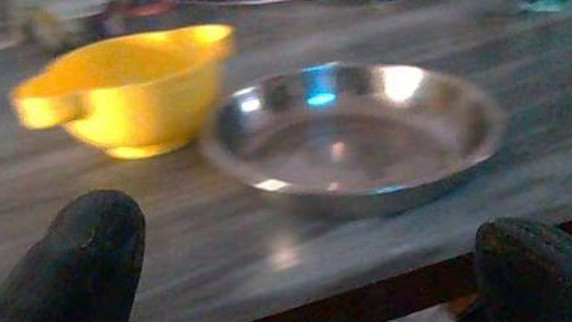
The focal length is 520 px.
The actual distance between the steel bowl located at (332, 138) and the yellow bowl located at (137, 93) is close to 0.118 meters.
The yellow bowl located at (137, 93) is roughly 0.113 meters across.
